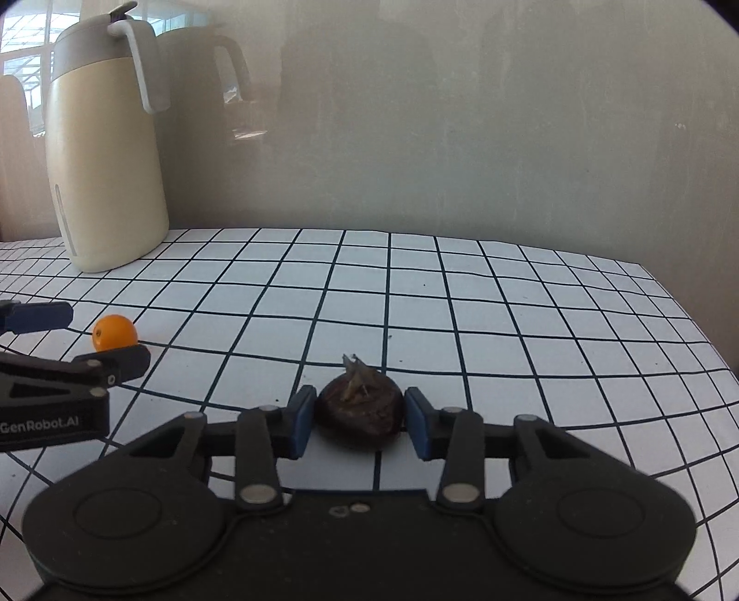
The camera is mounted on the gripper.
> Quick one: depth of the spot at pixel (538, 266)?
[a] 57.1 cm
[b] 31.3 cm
[b]
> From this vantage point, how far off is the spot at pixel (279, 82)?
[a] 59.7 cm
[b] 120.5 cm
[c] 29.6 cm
[c]
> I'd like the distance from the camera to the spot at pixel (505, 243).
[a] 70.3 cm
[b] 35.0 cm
[b]
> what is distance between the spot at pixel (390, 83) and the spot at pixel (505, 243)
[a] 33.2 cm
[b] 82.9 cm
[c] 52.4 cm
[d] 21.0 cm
[d]
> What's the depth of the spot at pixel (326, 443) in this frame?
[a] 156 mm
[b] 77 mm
[a]
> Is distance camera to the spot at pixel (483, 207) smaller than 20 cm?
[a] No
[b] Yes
[a]
